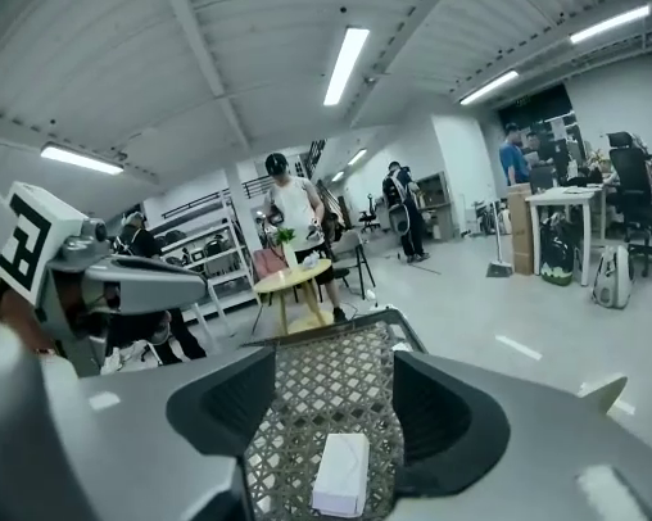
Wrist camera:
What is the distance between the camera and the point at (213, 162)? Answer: 3223mm
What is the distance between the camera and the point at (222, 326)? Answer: 2641mm
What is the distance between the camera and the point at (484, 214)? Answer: 2812mm
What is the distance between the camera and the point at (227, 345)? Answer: 2066mm
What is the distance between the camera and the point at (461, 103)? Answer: 2340mm
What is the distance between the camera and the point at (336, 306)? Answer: 1917mm
